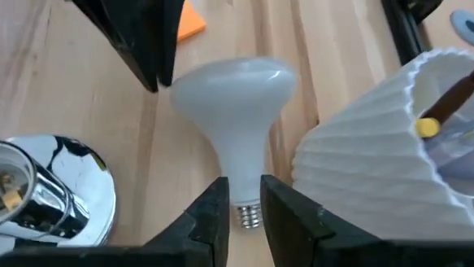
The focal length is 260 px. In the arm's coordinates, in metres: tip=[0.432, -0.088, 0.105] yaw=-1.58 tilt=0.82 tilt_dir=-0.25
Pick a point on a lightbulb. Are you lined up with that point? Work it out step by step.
Lightbulb: pixel (233, 107)
Where the gripper would land if lowered straight down: (199, 226)
Offset right in the image ≈ 0.005 m
Offset up in the image ≈ 0.063 m
Image right, in the arm's axes = (cos(yaw), sin(yaw)) = (cos(-1.58), sin(-1.58)) = (-0.009, -1.000)
Image up, in the arm's axes = (-sin(yaw), cos(yaw)) = (1.000, -0.009)
Move = offset right * image right + offset up * image up = 0.005 * (-0.009, -1.000) + 0.063 * (1.000, -0.009) = (0.063, -0.006) m
Goal = tip + move = (0.432, -0.088) + (0.063, -0.006) = (0.495, -0.094) m
Length of the move = sqrt(0.063^2 + (-0.006)^2) = 0.063 m
Lined up (within 0.02 m)? 0.063 >= 0.02, so no
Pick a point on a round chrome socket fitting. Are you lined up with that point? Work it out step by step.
Round chrome socket fitting: pixel (18, 191)
Where the gripper would land if lowered straight down: (199, 226)
Offset right in the image ≈ -0.104 m
Offset up in the image ≈ 0.004 m
Image right, in the arm's axes = (cos(yaw), sin(yaw)) = (cos(-1.58), sin(-1.58)) = (-0.009, -1.000)
Image up, in the arm's axes = (-sin(yaw), cos(yaw)) = (1.000, -0.009)
Move = offset right * image right + offset up * image up = -0.104 * (-0.009, -1.000) + 0.004 * (1.000, -0.009) = (0.005, 0.104) m
Goal = tip + move = (0.432, -0.088) + (0.005, 0.104) = (0.437, 0.016) m
Length of the move = sqrt(0.005^2 + 0.104^2) = 0.104 m
Lined up (within 0.02 m)? 0.104 >= 0.02, so no
